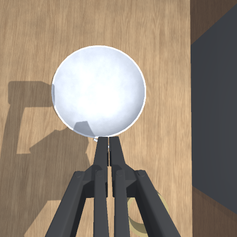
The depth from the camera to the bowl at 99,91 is 10 inches.
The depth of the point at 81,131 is 8 inches.
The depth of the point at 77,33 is 11 inches.
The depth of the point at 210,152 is 23 inches.
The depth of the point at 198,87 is 26 inches.
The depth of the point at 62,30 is 10 inches.
